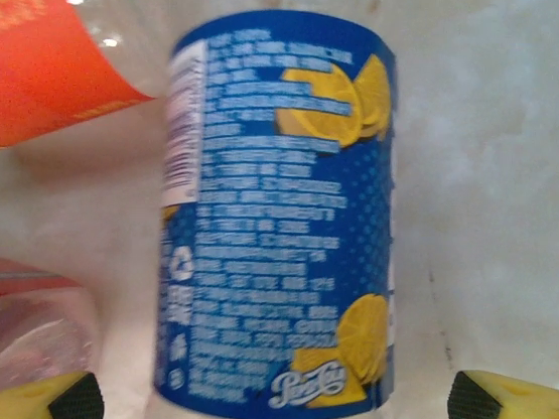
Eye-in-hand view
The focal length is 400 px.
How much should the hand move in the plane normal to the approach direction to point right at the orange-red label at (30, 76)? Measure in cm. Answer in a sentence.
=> The sideways and vertical offset from the gripper's axis to the orange-red label at (30, 76) is 5.9 cm left and 6.7 cm up.
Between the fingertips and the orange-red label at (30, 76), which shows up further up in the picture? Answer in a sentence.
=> The orange-red label at (30, 76) is further up in the picture.
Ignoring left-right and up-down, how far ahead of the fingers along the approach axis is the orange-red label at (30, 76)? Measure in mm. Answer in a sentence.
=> The fingertips would draw even with the orange-red label at (30, 76) after a forward move of 34 mm.
